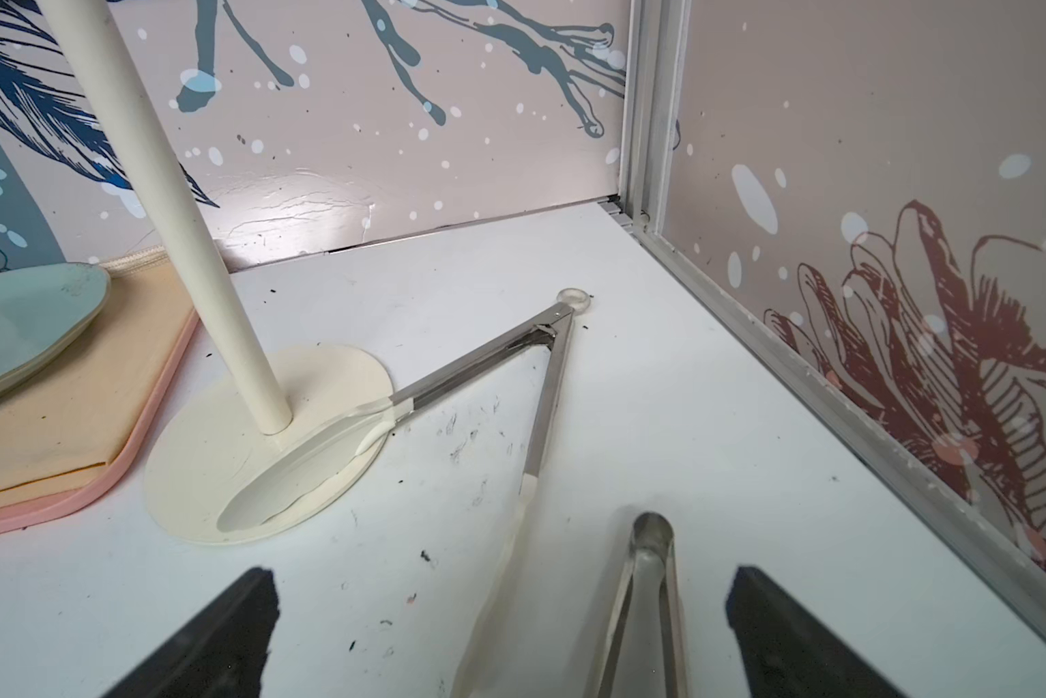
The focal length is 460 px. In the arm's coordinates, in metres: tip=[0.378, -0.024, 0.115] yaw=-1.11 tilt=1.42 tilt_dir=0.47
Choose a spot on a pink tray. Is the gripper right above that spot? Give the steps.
Pink tray: pixel (7, 522)
Where the gripper would land: below the image
Gap right in the image: about -0.257 m
Gap up in the image: about 0.086 m
Image right, in the arm's axes = (cos(yaw), sin(yaw)) = (cos(-1.11), sin(-1.11)) = (0.445, -0.896)
Image up, in the arm's axes = (-sin(yaw), cos(yaw)) = (0.896, 0.445)
Move = gap right * image right + gap up * image up = -0.257 * (0.445, -0.896) + 0.086 * (0.896, 0.445) = (-0.037, 0.269) m
Target = tip + move = (0.378, -0.024) + (-0.037, 0.269) = (0.341, 0.245) m
Distance to move = sqrt((-0.037)^2 + 0.269^2) = 0.272 m
Lined up (within 0.02 m)? 0.272 >= 0.02, so no
